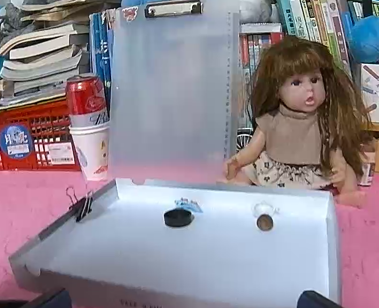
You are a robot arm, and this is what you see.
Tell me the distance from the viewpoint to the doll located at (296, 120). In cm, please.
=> 50.5
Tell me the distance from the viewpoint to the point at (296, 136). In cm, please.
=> 51.1
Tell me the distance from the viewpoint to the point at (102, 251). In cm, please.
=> 37.6
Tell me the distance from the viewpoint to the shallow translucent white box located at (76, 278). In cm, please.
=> 28.1
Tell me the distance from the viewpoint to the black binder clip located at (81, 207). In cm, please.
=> 43.0
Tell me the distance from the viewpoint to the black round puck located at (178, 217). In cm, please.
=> 42.8
